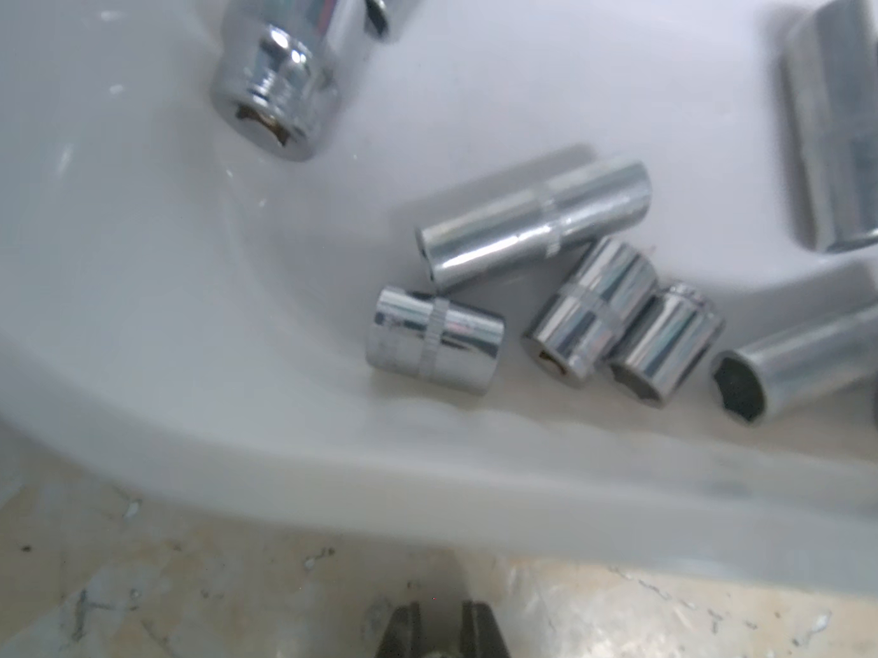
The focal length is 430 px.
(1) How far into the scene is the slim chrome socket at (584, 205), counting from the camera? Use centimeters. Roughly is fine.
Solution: The camera is 9 centimeters from the slim chrome socket at (584, 205).
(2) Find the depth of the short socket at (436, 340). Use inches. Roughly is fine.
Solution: The camera is 3 inches from the short socket at (436, 340).
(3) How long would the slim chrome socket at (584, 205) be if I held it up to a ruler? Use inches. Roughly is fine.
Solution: Approximately 2 inches.
